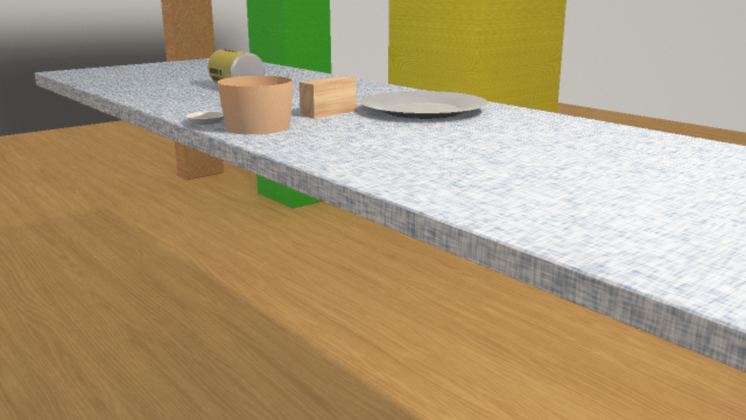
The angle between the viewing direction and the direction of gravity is 71°.
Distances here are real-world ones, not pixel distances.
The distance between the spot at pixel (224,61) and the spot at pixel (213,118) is 336 mm.
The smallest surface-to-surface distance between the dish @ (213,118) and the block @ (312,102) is 119 mm.
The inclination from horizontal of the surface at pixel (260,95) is 85°.
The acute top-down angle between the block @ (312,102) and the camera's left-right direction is 45°.
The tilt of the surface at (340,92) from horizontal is 90°.
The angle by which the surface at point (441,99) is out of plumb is 78°.
